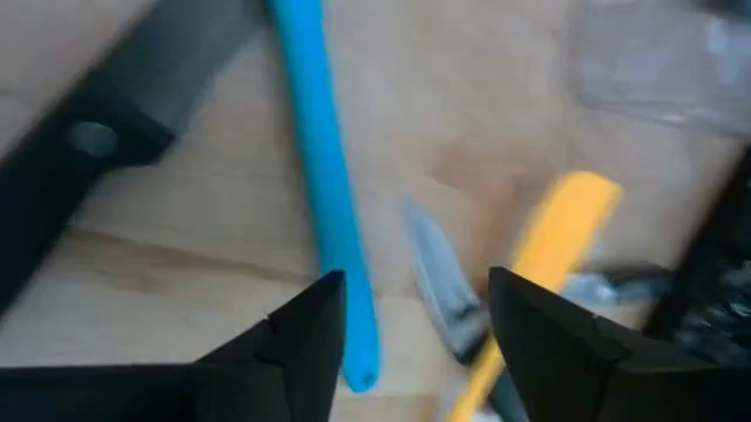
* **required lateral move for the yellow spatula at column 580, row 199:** right
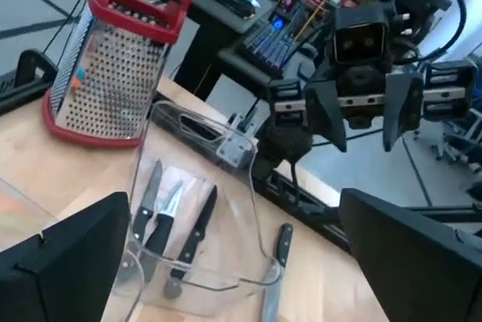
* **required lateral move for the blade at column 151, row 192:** left
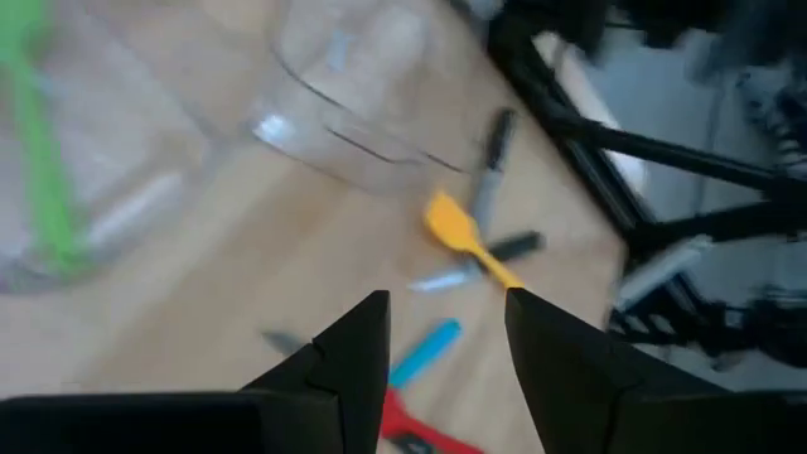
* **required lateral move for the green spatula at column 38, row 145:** left
